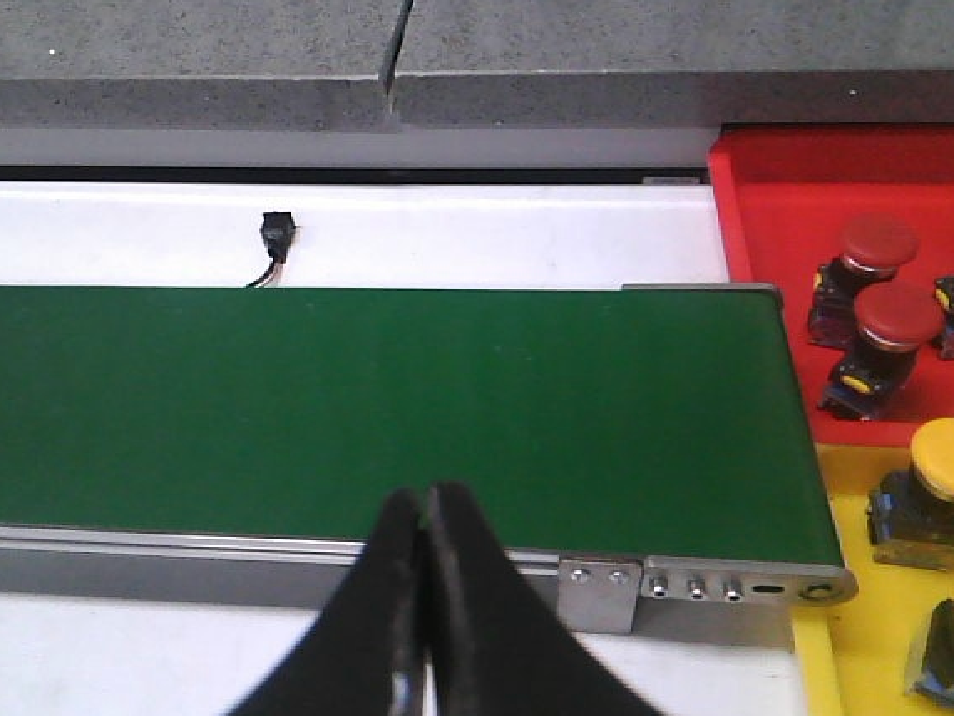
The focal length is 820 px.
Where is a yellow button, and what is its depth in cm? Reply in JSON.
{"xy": [934, 445], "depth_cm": 34.4}
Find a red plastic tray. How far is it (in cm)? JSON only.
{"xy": [789, 183], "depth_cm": 56.7}
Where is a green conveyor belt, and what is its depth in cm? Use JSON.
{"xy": [630, 420], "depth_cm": 37.4}
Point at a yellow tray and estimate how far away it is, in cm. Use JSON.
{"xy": [852, 646], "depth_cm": 36.5}
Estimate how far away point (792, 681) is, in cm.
36.1
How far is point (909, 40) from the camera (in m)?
0.511
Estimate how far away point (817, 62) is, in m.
0.503
